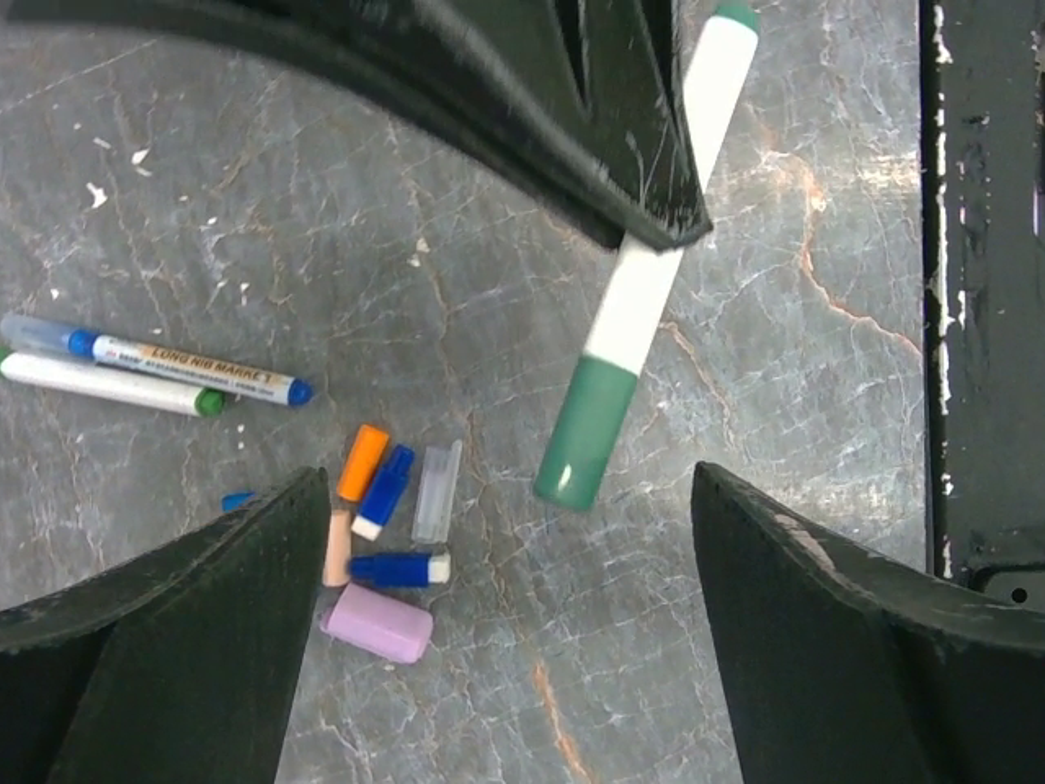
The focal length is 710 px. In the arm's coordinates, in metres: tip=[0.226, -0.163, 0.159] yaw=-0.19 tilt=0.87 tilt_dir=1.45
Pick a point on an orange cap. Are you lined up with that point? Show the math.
Orange cap: pixel (364, 458)
Where the gripper would land if lowered vertically: (540, 431)
Gap right in the picture ≈ -0.073 m
Gap up in the picture ≈ -0.011 m
Picture right, in the arm's axes = (cos(yaw), sin(yaw)) = (cos(-0.19), sin(-0.19)) = (0.982, -0.189)
Picture up, in the arm's axes = (-sin(yaw), cos(yaw)) = (0.189, 0.982)
Move = gap right × picture right + gap up × picture up = -0.073 × (0.982, -0.189) + (-0.011) × (0.189, 0.982) = (-0.074, 0.003) m
Goal = tip + move = (0.226, -0.163) + (-0.074, 0.003) = (0.152, -0.160) m
Length of the move = √((-0.074)² + 0.003²) = 0.074 m
Lined up (within 0.02 m)? 0.074 ≥ 0.02, so no
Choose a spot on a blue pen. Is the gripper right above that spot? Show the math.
Blue pen: pixel (31, 334)
Where the gripper would land if lowered vertically: (540, 431)
Gap right in the picture ≈ -0.217 m
Gap up in the picture ≈ 0.043 m
Picture right, in the arm's axes = (cos(yaw), sin(yaw)) = (cos(-0.19), sin(-0.19)) = (0.982, -0.189)
Picture up, in the arm's axes = (-sin(yaw), cos(yaw)) = (0.189, 0.982)
Move = gap right × picture right + gap up × picture up = -0.217 × (0.982, -0.189) + 0.043 × (0.189, 0.982) = (-0.205, 0.083) m
Goal = tip + move = (0.226, -0.163) + (-0.205, 0.083) = (0.021, -0.080) m
Length of the move = √((-0.205)² + 0.083²) = 0.221 m
Lined up (within 0.02 m)? 0.221 ≥ 0.02, so no
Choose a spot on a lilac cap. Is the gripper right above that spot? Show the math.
Lilac cap: pixel (374, 621)
Where the gripper would land if lowered vertically: (540, 431)
Gap right in the picture ≈ -0.067 m
Gap up in the picture ≈ -0.076 m
Picture right, in the arm's axes = (cos(yaw), sin(yaw)) = (cos(-0.19), sin(-0.19)) = (0.982, -0.189)
Picture up, in the arm's axes = (-sin(yaw), cos(yaw)) = (0.189, 0.982)
Move = gap right × picture right + gap up × picture up = -0.067 × (0.982, -0.189) + (-0.076) × (0.189, 0.982) = (-0.080, -0.062) m
Goal = tip + move = (0.226, -0.163) + (-0.080, -0.062) = (0.146, -0.225) m
Length of the move = √((-0.080)² + (-0.062)²) = 0.101 m
Lined up (within 0.02 m)? 0.101 ≥ 0.02, so no
